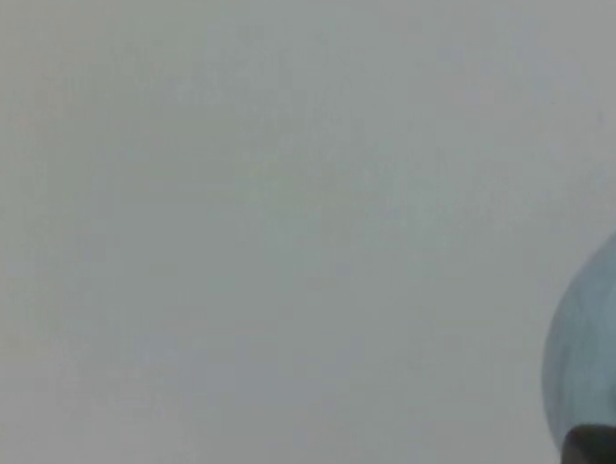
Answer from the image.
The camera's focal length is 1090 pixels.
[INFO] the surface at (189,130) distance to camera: 47.0 cm.
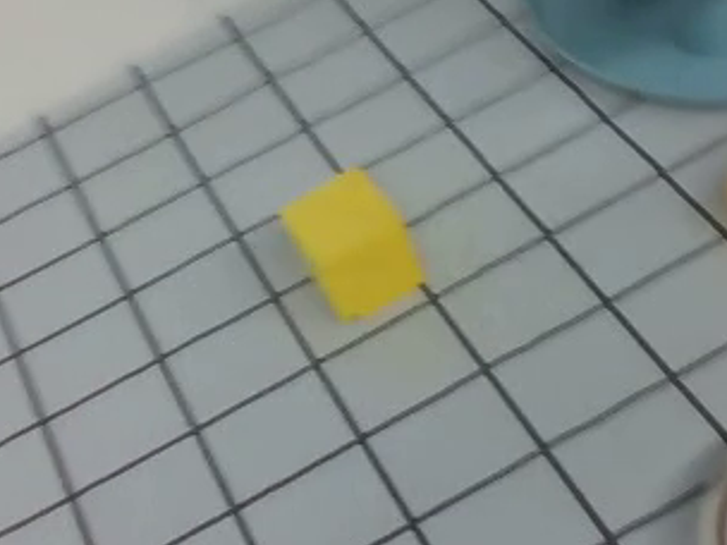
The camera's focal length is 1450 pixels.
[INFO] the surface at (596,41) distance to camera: 60.0 cm.
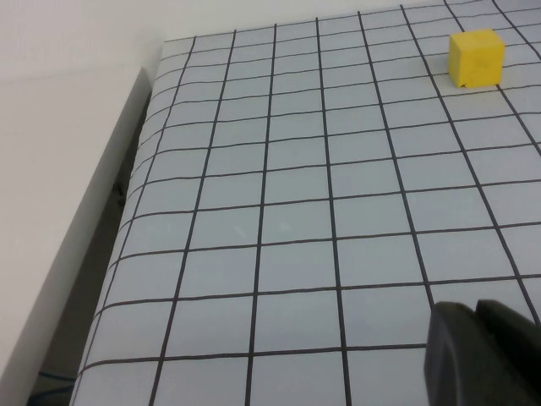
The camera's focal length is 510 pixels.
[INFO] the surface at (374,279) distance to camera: 29.7 cm.
